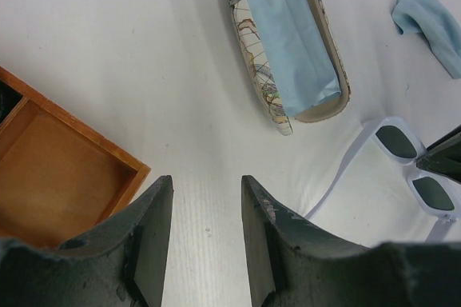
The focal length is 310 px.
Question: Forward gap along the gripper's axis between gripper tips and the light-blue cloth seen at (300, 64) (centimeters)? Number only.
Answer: 16.1

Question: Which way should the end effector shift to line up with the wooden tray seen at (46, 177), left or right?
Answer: left

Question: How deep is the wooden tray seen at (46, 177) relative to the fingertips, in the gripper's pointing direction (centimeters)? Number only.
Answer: 4.6

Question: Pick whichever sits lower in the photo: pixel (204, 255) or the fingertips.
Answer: pixel (204, 255)

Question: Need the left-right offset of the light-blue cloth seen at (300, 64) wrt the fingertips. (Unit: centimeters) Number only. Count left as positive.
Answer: -8.8

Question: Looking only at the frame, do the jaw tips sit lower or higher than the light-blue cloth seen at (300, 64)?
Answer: lower

